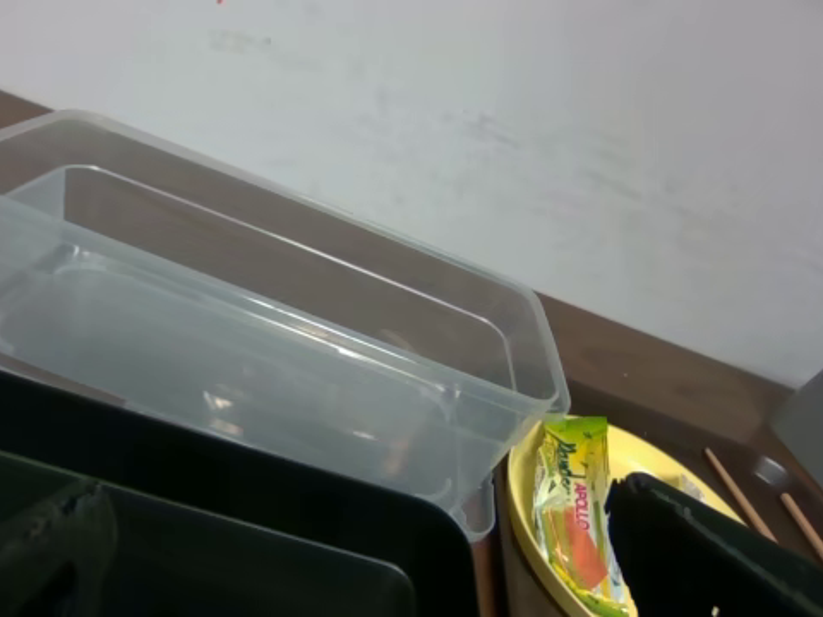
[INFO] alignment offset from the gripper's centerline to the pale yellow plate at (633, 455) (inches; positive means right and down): 7.9, 7.9
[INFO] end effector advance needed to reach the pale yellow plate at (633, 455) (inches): 9.7
